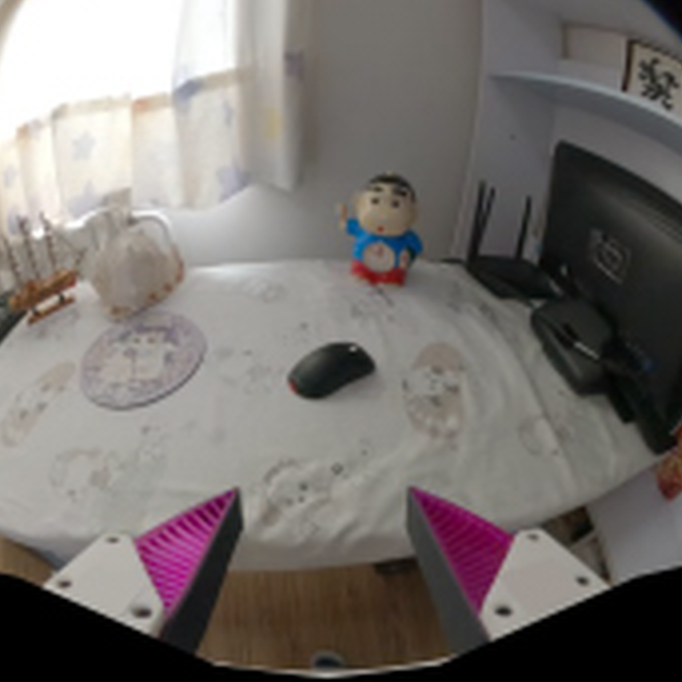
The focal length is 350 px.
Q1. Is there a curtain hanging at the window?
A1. Yes, a patterned curtain hangs at the window.

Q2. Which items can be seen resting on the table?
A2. Model ship, bag-like item, round mat, computer mouse, cartoon figurine, black device with antennas, monitor

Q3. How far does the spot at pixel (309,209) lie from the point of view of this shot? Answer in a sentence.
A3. I'd say 92 centimeters.

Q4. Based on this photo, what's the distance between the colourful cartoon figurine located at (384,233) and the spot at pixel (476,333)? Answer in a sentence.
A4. That's roughly 25 centimeters.

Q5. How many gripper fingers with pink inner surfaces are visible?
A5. Two fingers

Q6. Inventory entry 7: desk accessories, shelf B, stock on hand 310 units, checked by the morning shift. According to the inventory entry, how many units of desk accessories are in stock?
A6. The entry lists 310 units in stock.

